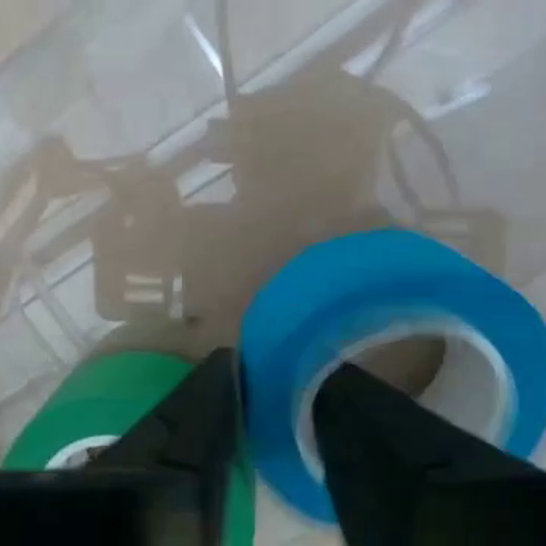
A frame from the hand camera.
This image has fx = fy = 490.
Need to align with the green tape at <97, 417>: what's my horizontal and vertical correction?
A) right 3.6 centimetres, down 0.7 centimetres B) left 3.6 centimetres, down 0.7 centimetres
B
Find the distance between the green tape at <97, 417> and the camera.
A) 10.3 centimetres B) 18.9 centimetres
A
